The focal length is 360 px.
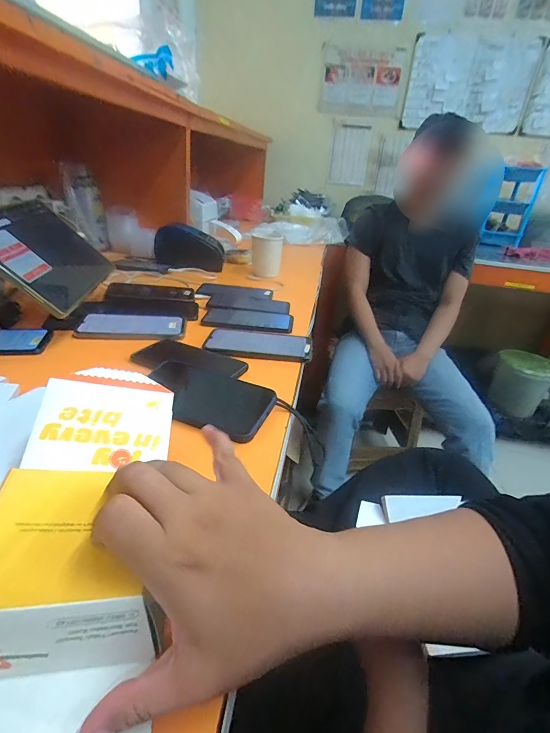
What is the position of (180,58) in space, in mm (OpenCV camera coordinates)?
(-218, -712, 842)

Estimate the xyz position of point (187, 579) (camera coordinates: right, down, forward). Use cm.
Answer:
(-4.3, 10.6, 18.1)

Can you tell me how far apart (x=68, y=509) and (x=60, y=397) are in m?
0.127

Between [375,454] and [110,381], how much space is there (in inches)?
50.34

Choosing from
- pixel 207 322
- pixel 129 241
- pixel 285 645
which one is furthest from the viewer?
pixel 129 241

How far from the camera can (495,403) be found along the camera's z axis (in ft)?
5.767

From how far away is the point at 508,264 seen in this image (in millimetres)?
1490

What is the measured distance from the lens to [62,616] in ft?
0.594

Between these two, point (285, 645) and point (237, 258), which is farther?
point (237, 258)

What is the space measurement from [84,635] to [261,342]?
17.56 inches

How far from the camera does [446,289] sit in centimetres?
128.7

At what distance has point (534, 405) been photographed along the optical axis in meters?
1.725

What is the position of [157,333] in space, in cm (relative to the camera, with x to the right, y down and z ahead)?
(-19.5, -5.5, 60.4)

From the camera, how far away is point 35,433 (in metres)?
0.295

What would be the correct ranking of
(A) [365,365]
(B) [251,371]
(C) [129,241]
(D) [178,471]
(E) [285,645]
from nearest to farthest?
(E) [285,645]
(D) [178,471]
(B) [251,371]
(C) [129,241]
(A) [365,365]

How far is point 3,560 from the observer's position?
0.190m

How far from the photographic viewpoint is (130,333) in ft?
1.950

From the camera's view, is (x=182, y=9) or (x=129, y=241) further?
(x=182, y=9)

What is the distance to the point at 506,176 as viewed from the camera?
1730 mm

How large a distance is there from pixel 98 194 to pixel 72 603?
1.099 m

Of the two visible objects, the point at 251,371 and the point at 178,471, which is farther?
the point at 251,371

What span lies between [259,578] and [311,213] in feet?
6.105

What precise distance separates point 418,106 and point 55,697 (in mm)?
2562
